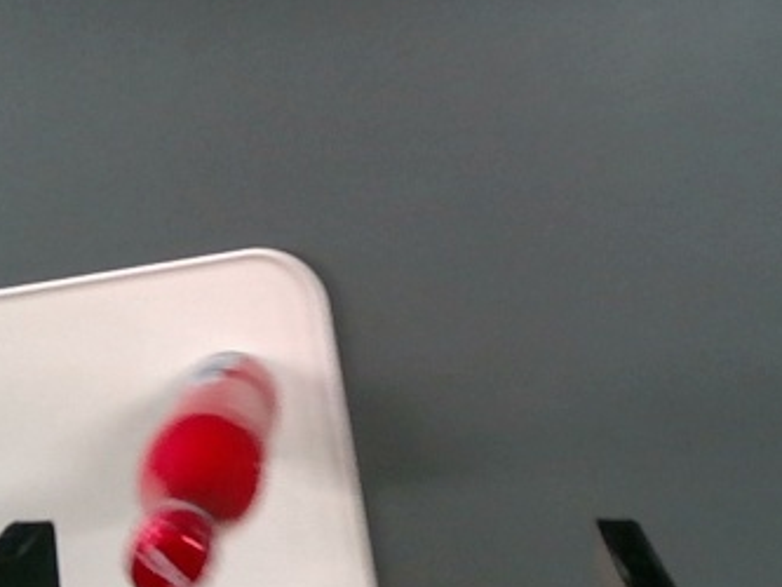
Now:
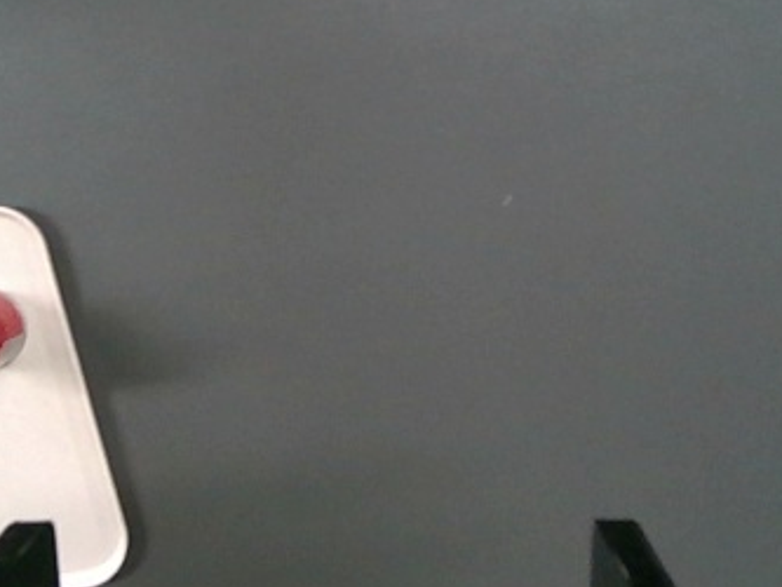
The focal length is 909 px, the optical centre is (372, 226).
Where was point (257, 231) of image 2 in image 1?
[586, 304]
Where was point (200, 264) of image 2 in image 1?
[512, 339]
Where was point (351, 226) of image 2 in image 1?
[697, 307]
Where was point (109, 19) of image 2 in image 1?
[435, 24]
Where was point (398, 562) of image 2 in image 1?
out of view
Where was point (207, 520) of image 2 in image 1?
out of view
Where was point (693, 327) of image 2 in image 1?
out of view
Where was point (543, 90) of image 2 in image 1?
out of view
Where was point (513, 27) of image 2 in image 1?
out of view
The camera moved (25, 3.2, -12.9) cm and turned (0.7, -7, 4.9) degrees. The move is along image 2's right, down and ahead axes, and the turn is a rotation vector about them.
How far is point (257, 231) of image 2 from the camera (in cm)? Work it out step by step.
Same point in image 1: (586, 304)
Lens distortion: small
Without the rotation = (586, 304) rotated by (-0.7, 7, -4.9) degrees = (714, 294)
Disparity in x = 714 − 257 = 457 px
Pixels from centre = 714 − 372 = 342 px
Depth = (focal length × move right − pixels from centre × move ahead) ÷ disparity = (909 × 25 − 342 × (-12.9)) ÷ 457 = (22725 − (-4411.8)) ÷ 457 = 27136.8 ÷ 457 = 59.4 cm
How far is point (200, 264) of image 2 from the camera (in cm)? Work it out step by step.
Same point in image 1: (512, 339)
Lens distortion: small
Without the rotation = (512, 339) rotated by (-0.7, 7, -4.9) degrees = (639, 336)
Disparity in x = 639 − 200 = 439 px
Pixels from centre = 639 − 372 = 267 px
Depth = (focal length × move right − pixels from centre × move ahead) ÷ disparity = (909 × 25 − 267 × (-12.9)) ÷ 439 = (22725 − (-3444.3)) ÷ 439 = 26169.3 ÷ 439 = 59.6 cm
